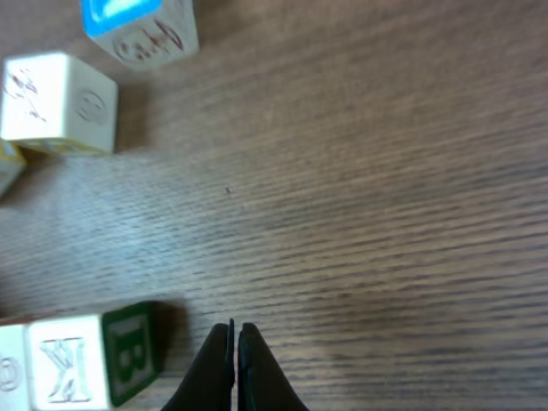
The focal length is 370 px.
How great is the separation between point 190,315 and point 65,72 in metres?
0.10

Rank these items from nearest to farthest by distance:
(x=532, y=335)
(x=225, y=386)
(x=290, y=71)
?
(x=225, y=386) → (x=532, y=335) → (x=290, y=71)

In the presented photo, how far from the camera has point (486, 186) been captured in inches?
4.55

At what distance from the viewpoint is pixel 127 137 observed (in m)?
0.15

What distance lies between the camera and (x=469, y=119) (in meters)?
0.12

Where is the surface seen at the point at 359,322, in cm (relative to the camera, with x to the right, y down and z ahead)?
(2.6, 3.7, 12.0)

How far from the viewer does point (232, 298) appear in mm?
130

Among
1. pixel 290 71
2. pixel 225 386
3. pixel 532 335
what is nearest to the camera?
pixel 225 386

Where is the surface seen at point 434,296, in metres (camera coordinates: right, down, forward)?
(0.048, 0.027, 0.116)

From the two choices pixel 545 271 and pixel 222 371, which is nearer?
pixel 222 371

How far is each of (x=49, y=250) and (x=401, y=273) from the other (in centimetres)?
14.0

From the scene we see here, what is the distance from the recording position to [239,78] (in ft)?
0.45

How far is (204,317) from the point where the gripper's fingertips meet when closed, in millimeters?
41

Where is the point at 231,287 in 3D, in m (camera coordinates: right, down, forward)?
(-0.016, 0.029, 0.131)

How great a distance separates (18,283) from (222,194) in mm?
104

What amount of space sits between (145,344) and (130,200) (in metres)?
0.06

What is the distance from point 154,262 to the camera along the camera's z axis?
13.9 centimetres

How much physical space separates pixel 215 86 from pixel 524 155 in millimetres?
102

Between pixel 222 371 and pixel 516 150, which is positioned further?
pixel 516 150

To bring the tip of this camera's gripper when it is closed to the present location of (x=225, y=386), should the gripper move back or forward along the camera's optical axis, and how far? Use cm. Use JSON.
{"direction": "back", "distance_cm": 3.1}

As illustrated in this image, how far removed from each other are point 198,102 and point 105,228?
63 mm

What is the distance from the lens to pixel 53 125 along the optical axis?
119mm

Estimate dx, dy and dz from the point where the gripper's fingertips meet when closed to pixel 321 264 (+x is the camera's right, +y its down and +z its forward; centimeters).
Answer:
(2.6, -1.5, 3.0)

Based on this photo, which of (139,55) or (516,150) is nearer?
(516,150)

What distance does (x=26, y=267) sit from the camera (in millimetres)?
153

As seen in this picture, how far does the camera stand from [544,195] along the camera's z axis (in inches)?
4.41

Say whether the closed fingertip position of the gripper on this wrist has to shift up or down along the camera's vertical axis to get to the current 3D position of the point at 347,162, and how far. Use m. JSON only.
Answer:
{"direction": "up", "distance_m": 0.049}
